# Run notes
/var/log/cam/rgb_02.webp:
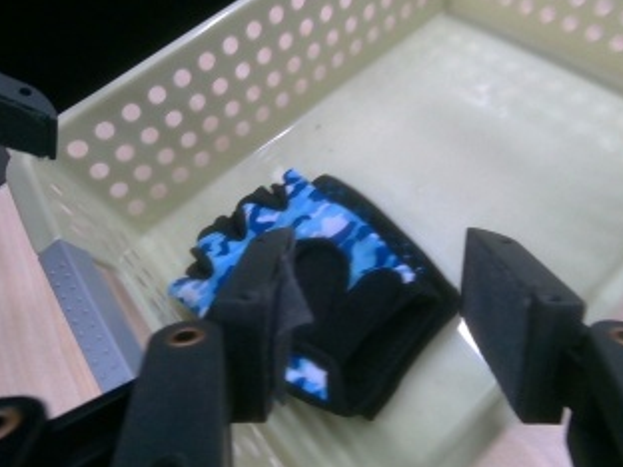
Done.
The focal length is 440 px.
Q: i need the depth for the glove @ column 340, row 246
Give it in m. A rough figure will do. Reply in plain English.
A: The camera sees the glove @ column 340, row 246 at a depth of 0.20 metres.
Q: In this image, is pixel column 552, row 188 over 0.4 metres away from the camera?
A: No
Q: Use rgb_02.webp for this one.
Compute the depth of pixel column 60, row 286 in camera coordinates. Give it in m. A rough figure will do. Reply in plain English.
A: The distance from the camera to pixel column 60, row 286 comes out to 0.15 metres.
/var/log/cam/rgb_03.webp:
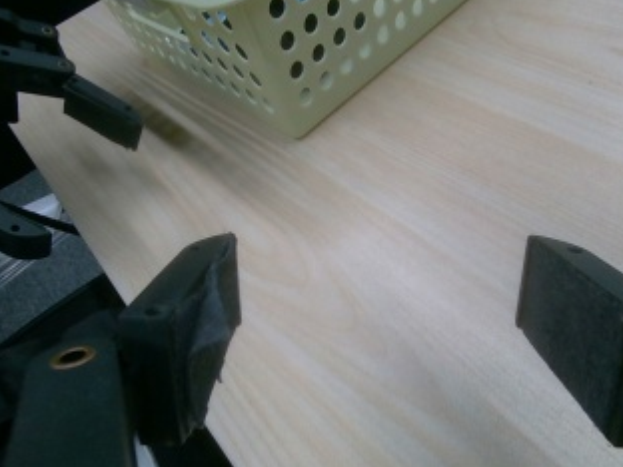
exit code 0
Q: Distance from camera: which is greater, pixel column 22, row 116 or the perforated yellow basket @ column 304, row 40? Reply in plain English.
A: In this photo, of pixel column 22, row 116 and the perforated yellow basket @ column 304, row 40, the more distant one is pixel column 22, row 116.
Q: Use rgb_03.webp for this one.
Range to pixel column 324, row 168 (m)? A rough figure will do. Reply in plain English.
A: The distance from the camera to pixel column 324, row 168 comes out to 0.22 metres.
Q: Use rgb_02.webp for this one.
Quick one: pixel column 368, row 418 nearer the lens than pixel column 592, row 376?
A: No
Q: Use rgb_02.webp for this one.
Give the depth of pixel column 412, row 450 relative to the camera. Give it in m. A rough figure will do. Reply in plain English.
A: The camera is separated from pixel column 412, row 450 by 0.17 metres.
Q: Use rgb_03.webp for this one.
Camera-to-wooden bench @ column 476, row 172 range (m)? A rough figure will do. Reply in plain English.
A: Seen from the camera, the wooden bench @ column 476, row 172 lies at a depth of 0.19 metres.
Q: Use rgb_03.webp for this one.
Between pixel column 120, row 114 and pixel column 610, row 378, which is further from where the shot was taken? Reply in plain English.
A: Between pixel column 120, row 114 and pixel column 610, row 378, the one that lies farther from the camera is pixel column 120, row 114.
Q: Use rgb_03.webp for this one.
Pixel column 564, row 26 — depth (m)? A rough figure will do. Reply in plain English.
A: Pixel column 564, row 26 appears at a camera distance of 0.23 metres.
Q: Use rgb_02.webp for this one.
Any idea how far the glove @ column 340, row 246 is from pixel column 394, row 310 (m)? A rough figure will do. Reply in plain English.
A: As the crow flies, the glove @ column 340, row 246 to pixel column 394, row 310 is 0.04 metres.
